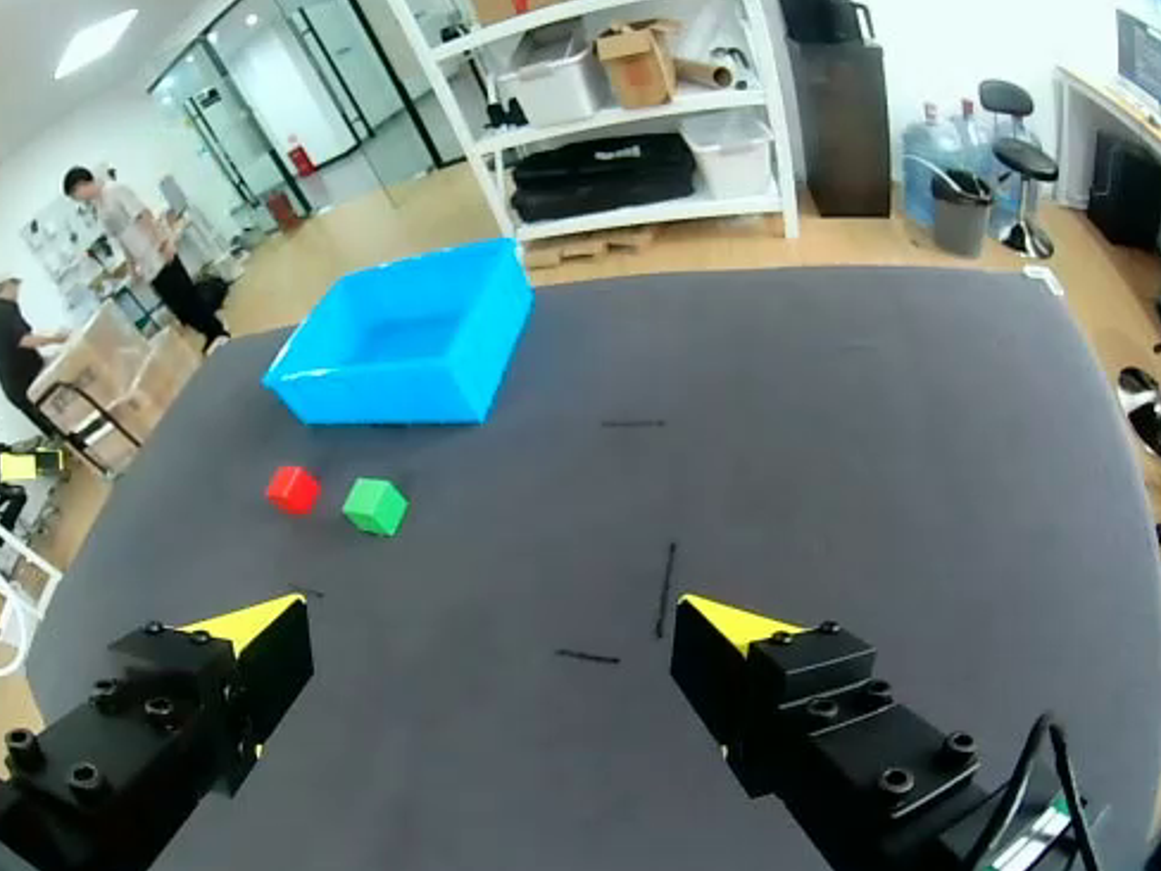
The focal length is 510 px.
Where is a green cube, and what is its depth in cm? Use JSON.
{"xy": [374, 508], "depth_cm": 34.6}
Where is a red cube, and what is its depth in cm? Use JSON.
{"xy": [293, 489], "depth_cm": 40.2}
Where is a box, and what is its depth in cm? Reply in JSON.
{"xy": [379, 386], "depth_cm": 39.8}
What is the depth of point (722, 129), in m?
1.475
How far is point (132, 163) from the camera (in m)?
3.253
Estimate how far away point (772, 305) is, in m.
0.366
